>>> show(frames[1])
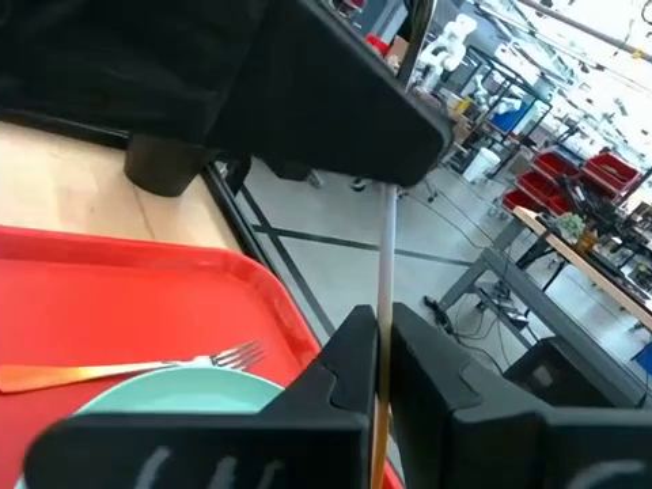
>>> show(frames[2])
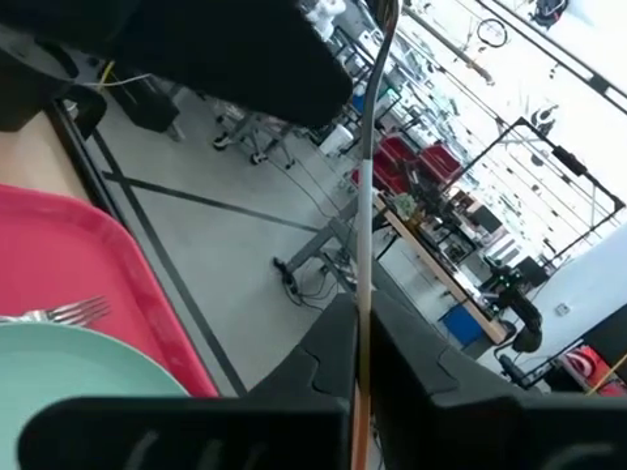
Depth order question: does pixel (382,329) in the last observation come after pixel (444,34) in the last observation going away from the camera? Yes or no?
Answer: No.
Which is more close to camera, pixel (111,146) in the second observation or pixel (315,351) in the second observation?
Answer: Pixel (315,351) in the second observation.
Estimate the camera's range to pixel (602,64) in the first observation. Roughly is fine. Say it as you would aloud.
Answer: Four hundred two centimetres.
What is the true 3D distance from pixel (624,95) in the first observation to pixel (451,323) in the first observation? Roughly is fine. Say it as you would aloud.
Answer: Two hundred ninety-three centimetres.
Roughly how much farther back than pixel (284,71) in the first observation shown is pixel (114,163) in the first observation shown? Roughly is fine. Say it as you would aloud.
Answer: Forty-eight centimetres.
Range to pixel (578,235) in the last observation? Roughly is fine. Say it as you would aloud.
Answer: Three hundred twenty-four centimetres.
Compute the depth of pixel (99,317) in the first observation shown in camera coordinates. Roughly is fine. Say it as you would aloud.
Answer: Thirty-six centimetres.
